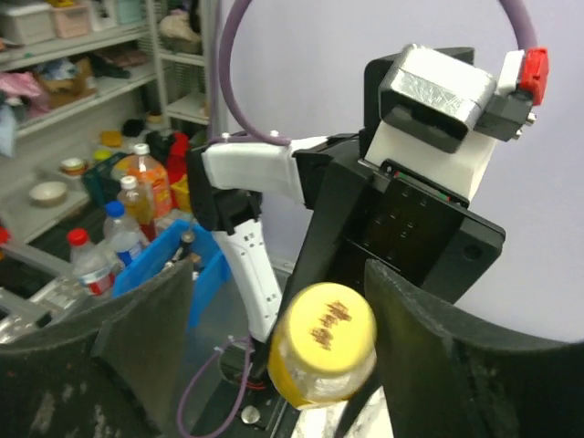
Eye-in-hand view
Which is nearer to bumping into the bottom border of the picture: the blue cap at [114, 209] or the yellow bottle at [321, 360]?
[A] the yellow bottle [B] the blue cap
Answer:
[A]
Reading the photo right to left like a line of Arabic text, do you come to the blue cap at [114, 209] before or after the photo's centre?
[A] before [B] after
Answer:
[B]
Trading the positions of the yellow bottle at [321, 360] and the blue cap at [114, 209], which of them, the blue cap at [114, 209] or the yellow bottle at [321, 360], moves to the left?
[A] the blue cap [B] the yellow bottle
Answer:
[B]
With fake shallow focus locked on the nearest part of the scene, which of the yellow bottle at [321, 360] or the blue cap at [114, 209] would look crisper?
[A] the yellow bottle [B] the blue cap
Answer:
[A]
